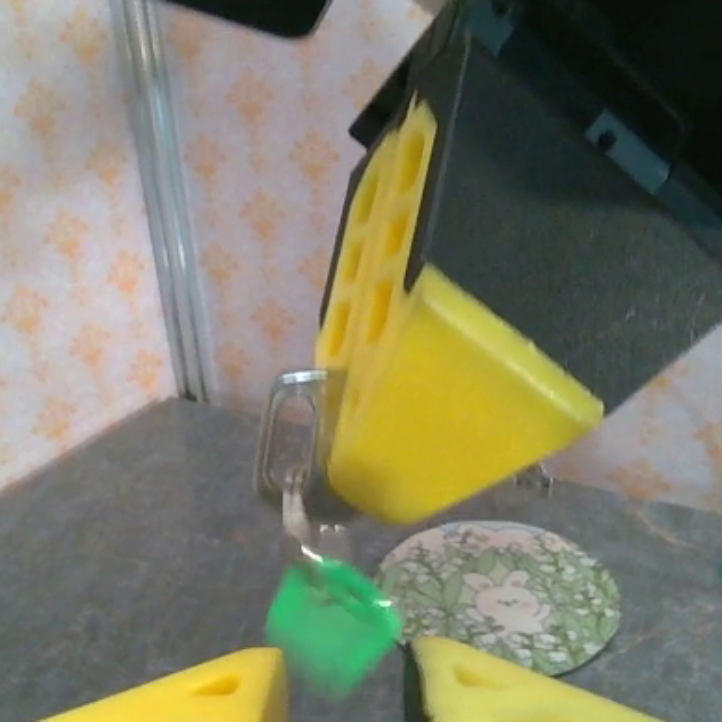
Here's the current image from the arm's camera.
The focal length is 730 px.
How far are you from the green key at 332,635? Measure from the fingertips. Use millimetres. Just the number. 26
